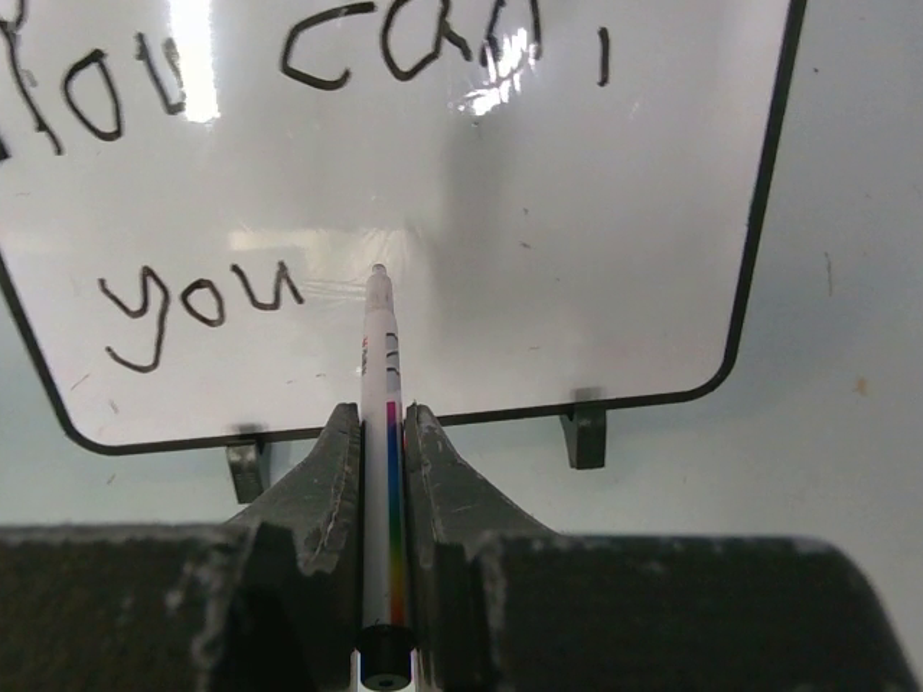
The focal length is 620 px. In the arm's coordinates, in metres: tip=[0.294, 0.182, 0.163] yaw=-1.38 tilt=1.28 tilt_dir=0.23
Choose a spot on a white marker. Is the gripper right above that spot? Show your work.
White marker: at (381, 346)
Where the gripper would land: (388, 420)
Error right in the image ≈ -0.003 m
Error up in the image ≈ 0.021 m
Image right, in the arm's axes = (cos(yaw), sin(yaw)) = (cos(-1.38), sin(-1.38)) = (0.190, -0.982)
Image up, in the arm's axes = (-sin(yaw), cos(yaw)) = (0.982, 0.190)
Move = error right × image right + error up × image up = -0.003 × (0.190, -0.982) + 0.021 × (0.982, 0.190) = (0.020, 0.007) m
Target = tip + move = (0.294, 0.182) + (0.020, 0.007) = (0.314, 0.189) m
Length of the move = √(0.020² + 0.007²) = 0.021 m
Lined up (within 0.02 m)? 0.021 ≥ 0.02, so no
